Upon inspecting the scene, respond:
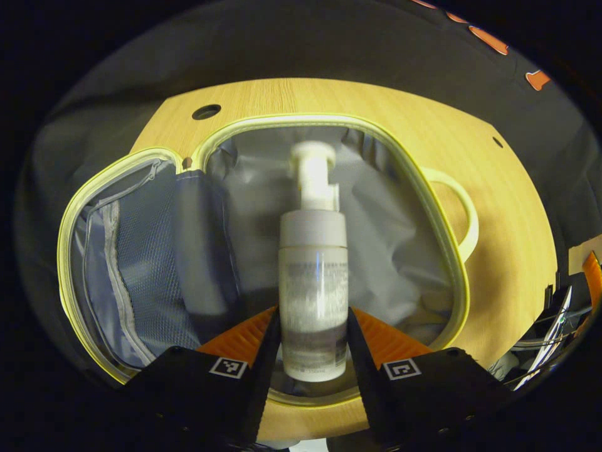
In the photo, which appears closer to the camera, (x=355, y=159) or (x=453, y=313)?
(x=453, y=313)

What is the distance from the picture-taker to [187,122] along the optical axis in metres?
0.267

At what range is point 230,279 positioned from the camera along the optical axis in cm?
15.7

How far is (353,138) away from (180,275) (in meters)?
0.227

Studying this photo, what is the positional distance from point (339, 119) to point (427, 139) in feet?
0.740

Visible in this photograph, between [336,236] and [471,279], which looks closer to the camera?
[336,236]

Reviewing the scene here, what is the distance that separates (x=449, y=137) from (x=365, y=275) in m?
0.381

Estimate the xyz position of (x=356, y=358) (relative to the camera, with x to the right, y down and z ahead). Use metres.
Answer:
(0.029, 0.084, 0.084)

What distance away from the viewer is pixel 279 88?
304mm

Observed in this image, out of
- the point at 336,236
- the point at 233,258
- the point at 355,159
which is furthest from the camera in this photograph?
the point at 355,159

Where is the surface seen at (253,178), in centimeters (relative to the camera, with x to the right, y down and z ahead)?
(-5.7, -6.4, 22.6)

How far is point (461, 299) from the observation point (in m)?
0.117

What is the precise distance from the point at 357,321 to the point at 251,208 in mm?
162

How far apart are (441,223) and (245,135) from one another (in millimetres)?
220

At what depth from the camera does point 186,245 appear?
0.444 ft

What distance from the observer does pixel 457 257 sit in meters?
0.126

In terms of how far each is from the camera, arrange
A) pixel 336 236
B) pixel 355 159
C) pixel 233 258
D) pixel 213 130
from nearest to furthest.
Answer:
pixel 336 236, pixel 233 258, pixel 355 159, pixel 213 130

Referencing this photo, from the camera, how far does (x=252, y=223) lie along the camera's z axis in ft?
0.666

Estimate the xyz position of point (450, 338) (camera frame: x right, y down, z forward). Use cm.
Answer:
(12.5, 11.0, 10.7)

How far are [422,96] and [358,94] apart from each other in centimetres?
21.8

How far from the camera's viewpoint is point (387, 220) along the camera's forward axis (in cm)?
19.5

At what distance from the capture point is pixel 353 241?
19.6 centimetres

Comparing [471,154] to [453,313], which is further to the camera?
[471,154]
